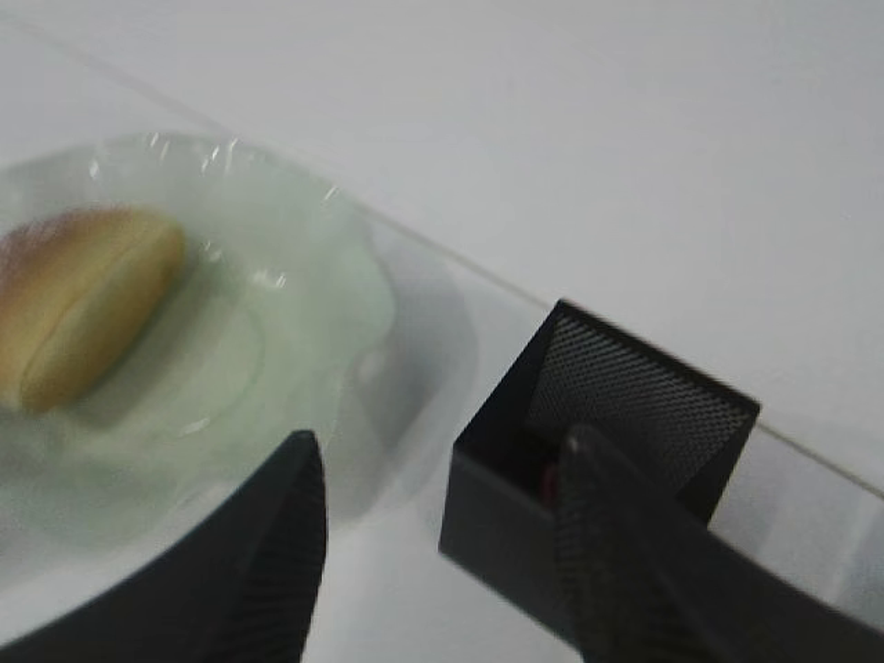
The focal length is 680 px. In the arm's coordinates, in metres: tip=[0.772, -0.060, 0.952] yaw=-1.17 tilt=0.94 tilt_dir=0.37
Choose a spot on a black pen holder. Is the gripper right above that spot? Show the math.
Black pen holder: pixel (601, 413)
Where the gripper would land: (412, 583)
Gap right in the image ≈ 0.073 m
Gap up in the image ≈ 0.056 m
Image right, in the arm's axes = (cos(yaw), sin(yaw)) = (cos(-1.17), sin(-1.17)) = (0.390, -0.921)
Image up, in the arm's axes = (-sin(yaw), cos(yaw)) = (0.921, 0.390)
Move = gap right × image right + gap up × image up = 0.073 × (0.390, -0.921) + 0.056 × (0.921, 0.390) = (0.080, -0.045) m
Goal = tip + move = (0.772, -0.060) + (0.080, -0.045) = (0.852, -0.105) m
Distance to move = √(0.080² + (-0.045)²) = 0.092 m
Lined up (within 0.02 m)? 0.092 ≥ 0.02, so no
